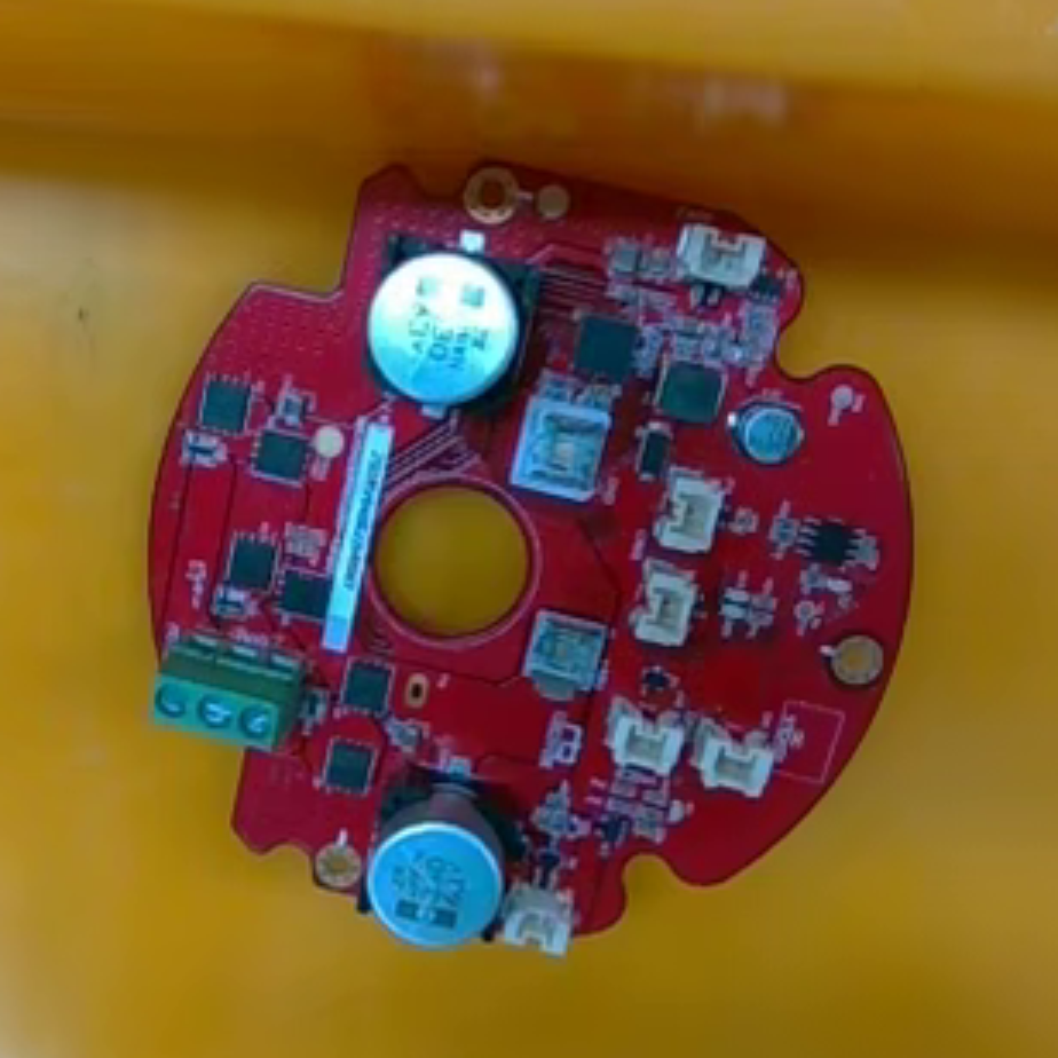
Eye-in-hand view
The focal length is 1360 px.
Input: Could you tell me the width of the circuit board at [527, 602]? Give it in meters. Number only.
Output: 0.091
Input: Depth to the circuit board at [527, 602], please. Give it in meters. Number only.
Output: 0.162
